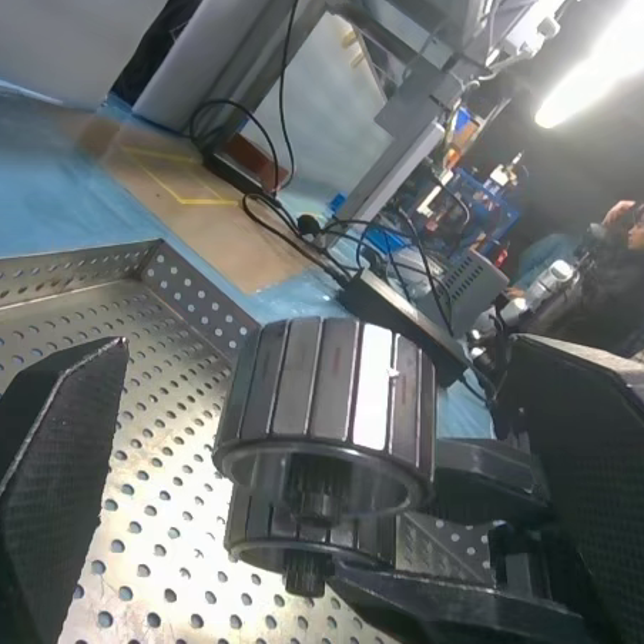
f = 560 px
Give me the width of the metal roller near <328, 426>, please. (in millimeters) 48 mm.
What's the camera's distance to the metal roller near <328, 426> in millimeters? 112 mm.
